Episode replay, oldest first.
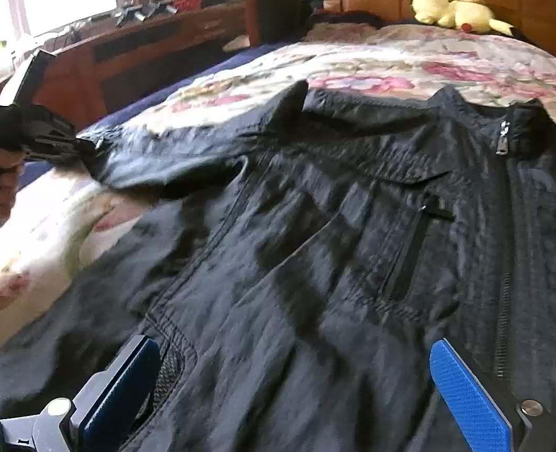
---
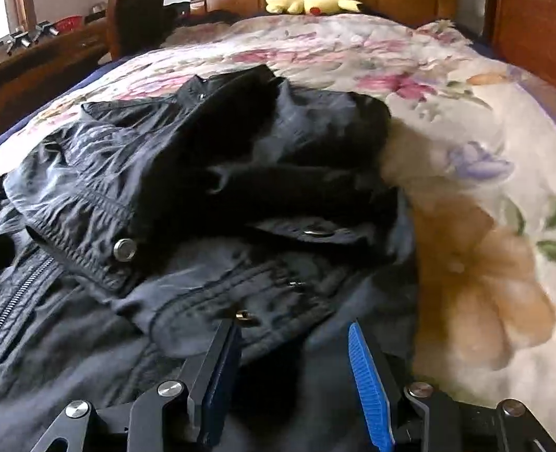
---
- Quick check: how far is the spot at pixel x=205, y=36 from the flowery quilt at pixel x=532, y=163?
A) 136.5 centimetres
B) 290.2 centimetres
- A
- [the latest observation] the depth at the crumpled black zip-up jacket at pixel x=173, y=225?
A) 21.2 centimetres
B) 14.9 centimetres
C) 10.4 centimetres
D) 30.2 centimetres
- A
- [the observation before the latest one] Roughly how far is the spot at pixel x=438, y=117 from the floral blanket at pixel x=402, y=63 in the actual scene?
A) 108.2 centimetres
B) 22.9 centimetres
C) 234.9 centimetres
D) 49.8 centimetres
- D
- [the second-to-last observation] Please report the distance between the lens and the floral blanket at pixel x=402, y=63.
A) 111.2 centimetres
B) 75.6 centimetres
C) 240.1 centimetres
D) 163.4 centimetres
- B
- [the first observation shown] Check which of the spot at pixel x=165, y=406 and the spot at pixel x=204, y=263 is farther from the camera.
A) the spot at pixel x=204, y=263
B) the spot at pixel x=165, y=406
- A
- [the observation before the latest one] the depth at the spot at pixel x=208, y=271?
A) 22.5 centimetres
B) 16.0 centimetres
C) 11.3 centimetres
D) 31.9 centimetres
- A
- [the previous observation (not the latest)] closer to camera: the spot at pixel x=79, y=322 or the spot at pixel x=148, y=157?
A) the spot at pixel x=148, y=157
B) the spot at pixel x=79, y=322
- B
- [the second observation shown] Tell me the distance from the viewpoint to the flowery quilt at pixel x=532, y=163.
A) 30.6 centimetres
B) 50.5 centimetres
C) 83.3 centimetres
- A
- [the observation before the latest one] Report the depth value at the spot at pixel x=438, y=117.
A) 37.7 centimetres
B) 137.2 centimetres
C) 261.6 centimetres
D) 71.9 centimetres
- A
